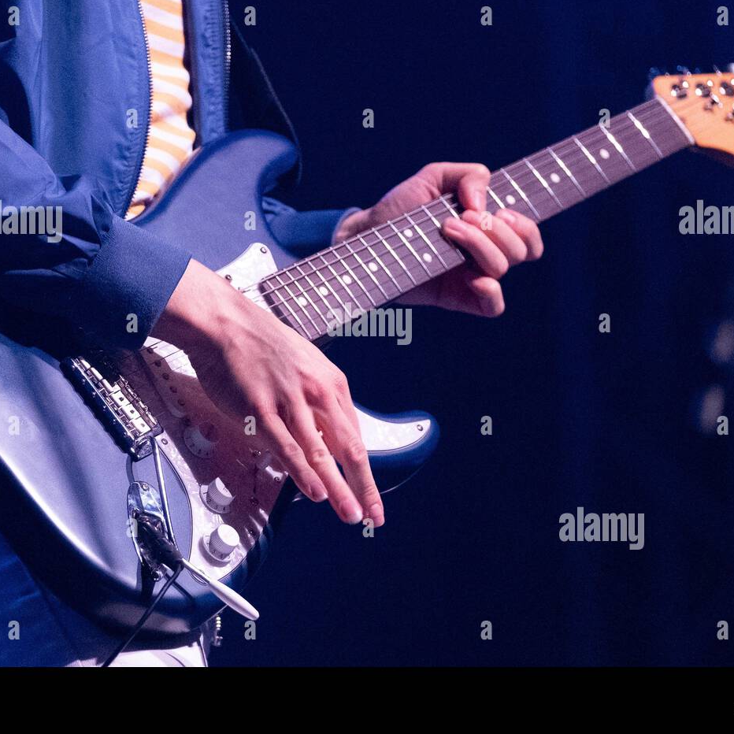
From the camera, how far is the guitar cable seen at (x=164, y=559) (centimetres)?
Somewhere near 92.2 cm.
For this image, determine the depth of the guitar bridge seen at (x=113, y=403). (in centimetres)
96.3 cm or so.
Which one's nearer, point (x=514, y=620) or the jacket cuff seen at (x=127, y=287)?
The jacket cuff seen at (x=127, y=287), I think.
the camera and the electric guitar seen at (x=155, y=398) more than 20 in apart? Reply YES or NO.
YES
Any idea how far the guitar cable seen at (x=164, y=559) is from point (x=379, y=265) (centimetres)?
My estimate is 34.3 cm.
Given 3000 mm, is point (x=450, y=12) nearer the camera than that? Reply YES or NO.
YES
